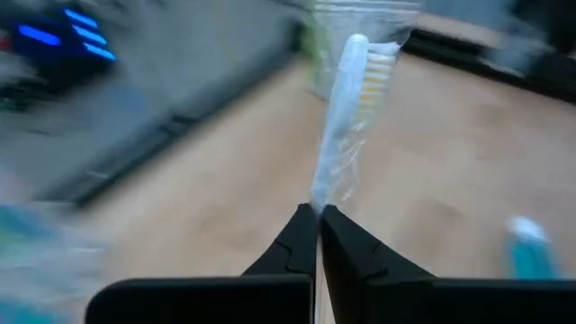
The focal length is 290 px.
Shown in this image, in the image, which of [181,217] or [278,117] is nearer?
[181,217]

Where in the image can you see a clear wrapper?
(346,108)

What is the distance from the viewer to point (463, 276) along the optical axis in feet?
0.902

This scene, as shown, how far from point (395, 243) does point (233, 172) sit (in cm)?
20.5

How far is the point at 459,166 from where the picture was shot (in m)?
0.361

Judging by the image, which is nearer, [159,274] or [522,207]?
[159,274]

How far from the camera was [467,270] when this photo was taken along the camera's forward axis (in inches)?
10.96

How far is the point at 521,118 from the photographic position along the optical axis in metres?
0.412

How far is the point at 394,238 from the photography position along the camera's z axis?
30.3 cm

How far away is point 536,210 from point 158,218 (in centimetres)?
42.0

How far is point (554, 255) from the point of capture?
0.932ft

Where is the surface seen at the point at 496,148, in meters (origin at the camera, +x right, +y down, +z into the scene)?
(0.270, -0.022, 0.378)

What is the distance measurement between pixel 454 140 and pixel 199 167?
0.339 meters

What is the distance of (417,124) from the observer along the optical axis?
0.412 meters

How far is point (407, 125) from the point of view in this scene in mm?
411

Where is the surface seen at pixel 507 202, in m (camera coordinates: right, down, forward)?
(0.245, 0.042, 0.325)

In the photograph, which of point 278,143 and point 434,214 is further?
point 278,143

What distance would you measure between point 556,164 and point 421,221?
20.1cm
